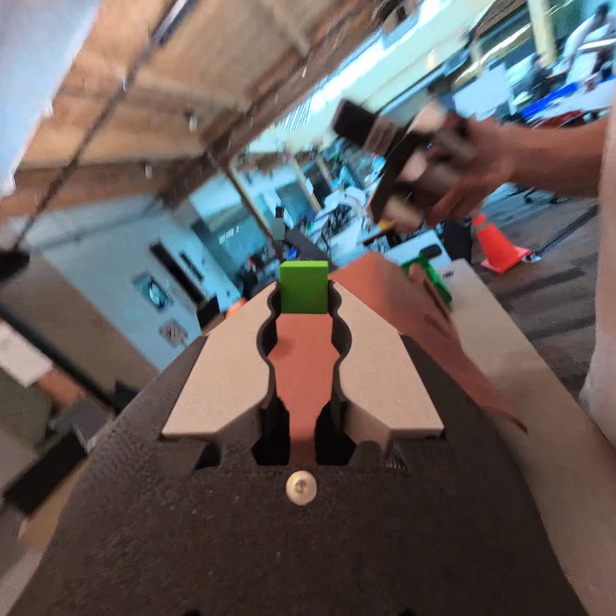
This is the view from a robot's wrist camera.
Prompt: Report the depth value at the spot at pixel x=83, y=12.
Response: 914 millimetres

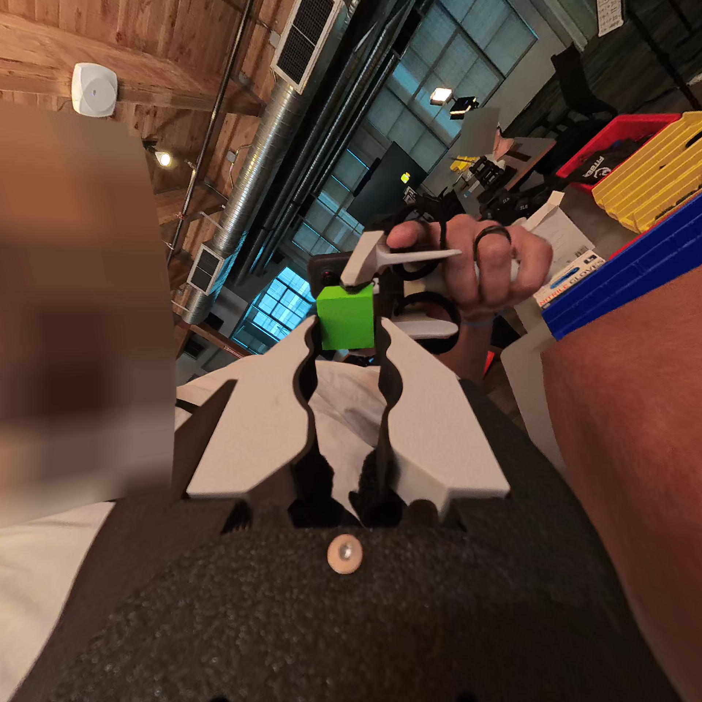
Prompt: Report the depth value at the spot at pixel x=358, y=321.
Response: 135 millimetres

